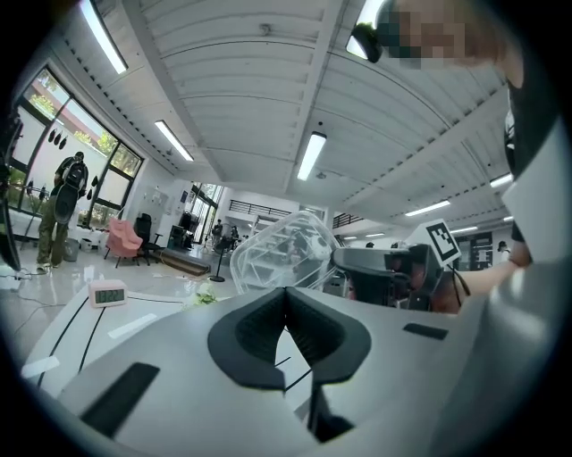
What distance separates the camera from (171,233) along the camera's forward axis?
3567 mm

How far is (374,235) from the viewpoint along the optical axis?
16.080ft

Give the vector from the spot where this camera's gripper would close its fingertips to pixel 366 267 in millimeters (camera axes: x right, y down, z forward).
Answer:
(98, 2, 44)

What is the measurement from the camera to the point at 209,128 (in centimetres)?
194.5

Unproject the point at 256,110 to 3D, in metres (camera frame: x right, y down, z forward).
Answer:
(-0.404, -1.615, 1.538)

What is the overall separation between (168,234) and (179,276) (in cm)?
199.7

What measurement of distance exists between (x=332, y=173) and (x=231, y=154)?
2.234m

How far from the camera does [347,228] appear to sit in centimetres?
536.6

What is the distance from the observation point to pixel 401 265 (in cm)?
13.7

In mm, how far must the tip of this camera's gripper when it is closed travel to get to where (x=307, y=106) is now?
1823

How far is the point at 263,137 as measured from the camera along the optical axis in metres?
2.081

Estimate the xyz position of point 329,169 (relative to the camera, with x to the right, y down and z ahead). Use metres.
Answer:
(0.925, -1.154, 2.604)

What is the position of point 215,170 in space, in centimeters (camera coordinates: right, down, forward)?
(-179.9, -140.4, 316.0)

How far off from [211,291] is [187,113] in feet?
8.917

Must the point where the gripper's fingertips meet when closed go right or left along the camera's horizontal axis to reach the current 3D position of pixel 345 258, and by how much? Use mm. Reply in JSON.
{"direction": "right", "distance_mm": 74}

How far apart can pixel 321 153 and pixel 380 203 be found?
2.491 meters

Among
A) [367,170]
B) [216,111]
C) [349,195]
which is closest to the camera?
[216,111]

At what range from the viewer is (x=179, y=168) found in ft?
11.522

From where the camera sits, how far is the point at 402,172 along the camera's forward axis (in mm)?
1878

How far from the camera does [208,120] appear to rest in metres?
1.759

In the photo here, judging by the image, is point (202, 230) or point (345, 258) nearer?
point (345, 258)

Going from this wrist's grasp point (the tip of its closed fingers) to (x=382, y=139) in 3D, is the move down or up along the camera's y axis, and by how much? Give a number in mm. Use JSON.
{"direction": "up", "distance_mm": 1317}

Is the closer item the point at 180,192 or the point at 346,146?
the point at 346,146

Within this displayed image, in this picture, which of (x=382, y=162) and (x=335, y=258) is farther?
(x=382, y=162)

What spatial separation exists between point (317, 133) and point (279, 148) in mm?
1005

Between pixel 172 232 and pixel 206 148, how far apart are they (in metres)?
2.991

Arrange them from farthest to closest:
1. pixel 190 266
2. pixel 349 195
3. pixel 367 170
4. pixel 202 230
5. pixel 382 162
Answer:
pixel 202 230, pixel 349 195, pixel 190 266, pixel 367 170, pixel 382 162
